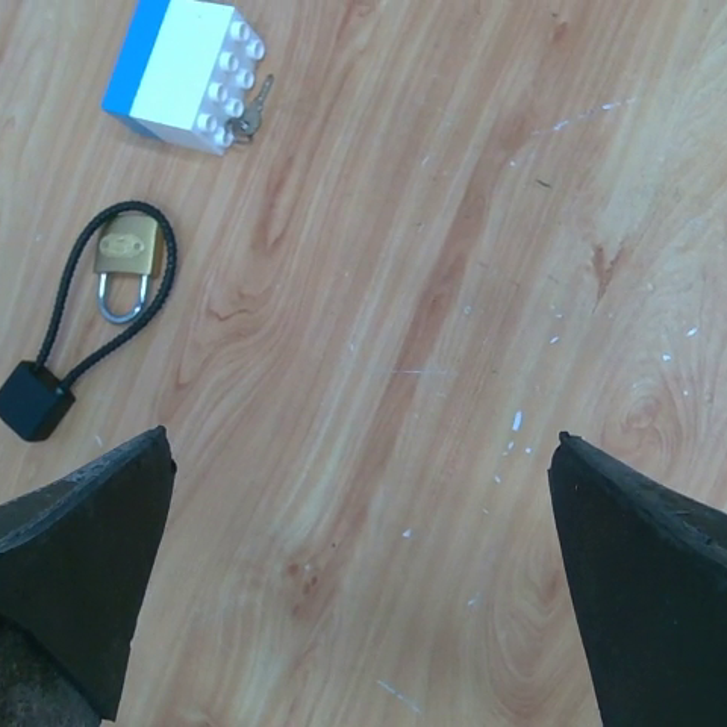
The distance from the white-and-blue block @ (193,52) to the small brass padlock @ (126,243) is 4.0 inches.
In real life, the small brass padlock @ (126,243) is about 2.3 inches long.
The picture puts the small brass padlock @ (126,243) at a depth of 13.5 inches.
